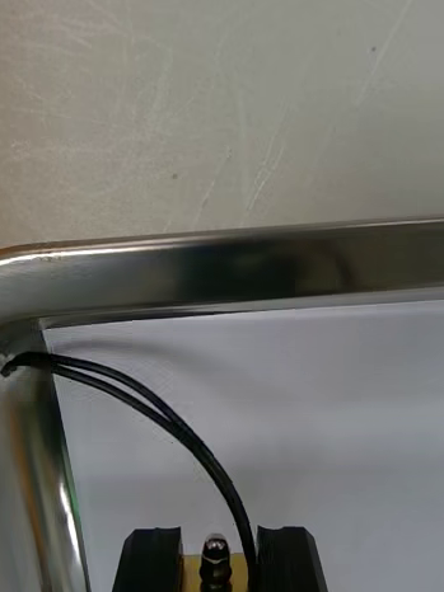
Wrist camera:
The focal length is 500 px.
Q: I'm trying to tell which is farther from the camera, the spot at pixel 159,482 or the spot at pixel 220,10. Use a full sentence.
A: Of the spot at pixel 159,482 and the spot at pixel 220,10, the one sitting further away is the spot at pixel 159,482.
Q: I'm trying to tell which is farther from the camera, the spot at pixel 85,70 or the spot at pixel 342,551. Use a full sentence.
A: Of the spot at pixel 85,70 and the spot at pixel 342,551, the one sitting further away is the spot at pixel 342,551.
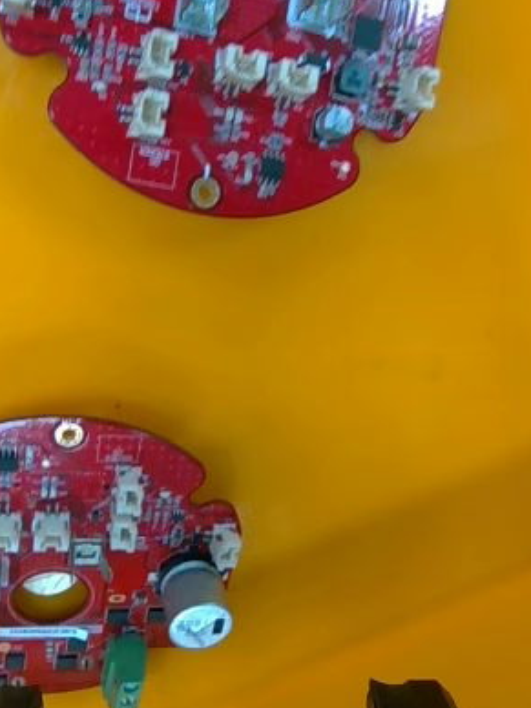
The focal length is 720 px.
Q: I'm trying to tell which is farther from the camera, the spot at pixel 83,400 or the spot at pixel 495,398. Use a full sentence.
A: Of the spot at pixel 83,400 and the spot at pixel 495,398, the one sitting further away is the spot at pixel 495,398.
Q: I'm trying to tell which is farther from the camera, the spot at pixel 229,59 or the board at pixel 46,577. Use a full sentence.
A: Of the spot at pixel 229,59 and the board at pixel 46,577, the one sitting further away is the board at pixel 46,577.
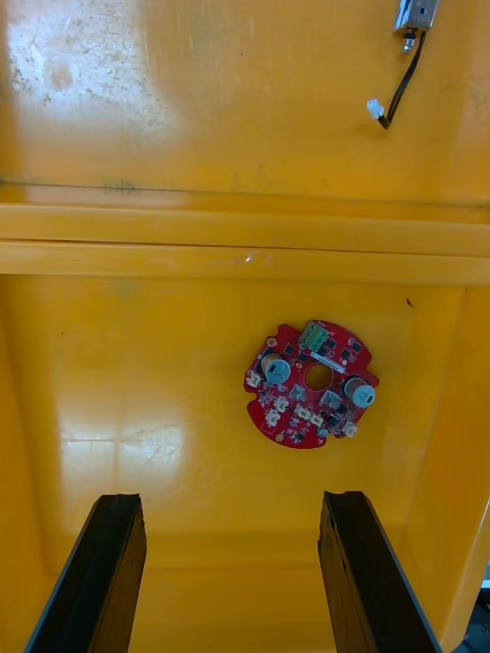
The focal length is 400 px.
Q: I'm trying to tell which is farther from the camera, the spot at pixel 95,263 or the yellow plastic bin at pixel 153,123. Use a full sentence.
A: Of the spot at pixel 95,263 and the yellow plastic bin at pixel 153,123, the one sitting further away is the yellow plastic bin at pixel 153,123.
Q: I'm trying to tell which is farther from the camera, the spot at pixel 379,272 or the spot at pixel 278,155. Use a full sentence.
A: Of the spot at pixel 379,272 and the spot at pixel 278,155, the one sitting further away is the spot at pixel 278,155.
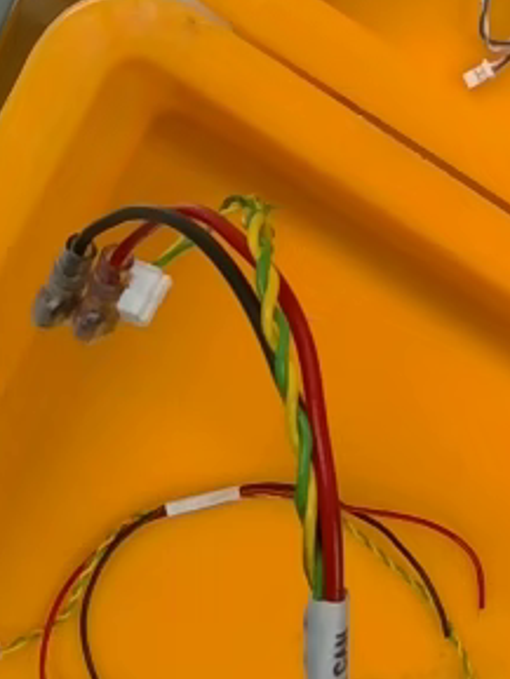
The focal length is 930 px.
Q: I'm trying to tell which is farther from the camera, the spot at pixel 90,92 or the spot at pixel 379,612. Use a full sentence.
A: Of the spot at pixel 90,92 and the spot at pixel 379,612, the one sitting further away is the spot at pixel 379,612.
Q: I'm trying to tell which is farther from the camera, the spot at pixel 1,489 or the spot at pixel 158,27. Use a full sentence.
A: Of the spot at pixel 1,489 and the spot at pixel 158,27, the one sitting further away is the spot at pixel 1,489.
